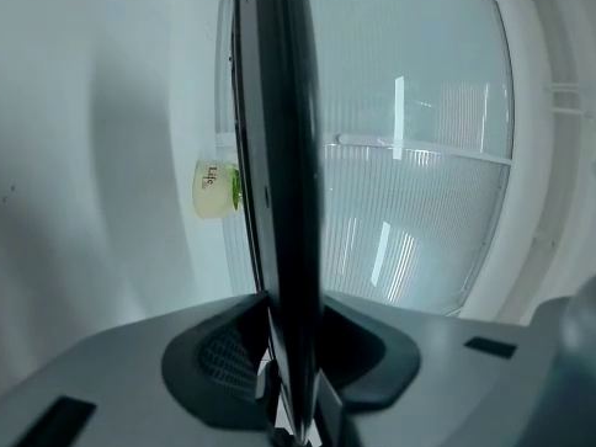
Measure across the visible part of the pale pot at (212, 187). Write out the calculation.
Physical span ~ 11.4 cm
Edge pixels: (214, 161), (214, 217)
Span in pixels = 217 - 161 = 56 px
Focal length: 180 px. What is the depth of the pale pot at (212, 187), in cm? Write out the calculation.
Depth = focal length * physical span / span in pixels = 180 * 11.4 / 56 = 36.6 cm
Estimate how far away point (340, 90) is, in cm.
50.8
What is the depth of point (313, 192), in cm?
6.4
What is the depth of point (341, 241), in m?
0.664
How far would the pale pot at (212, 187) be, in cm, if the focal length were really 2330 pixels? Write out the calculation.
Depth = focal length * physical span / span in pixels = 2330 * 11.4 / 56 = 474.3 cm
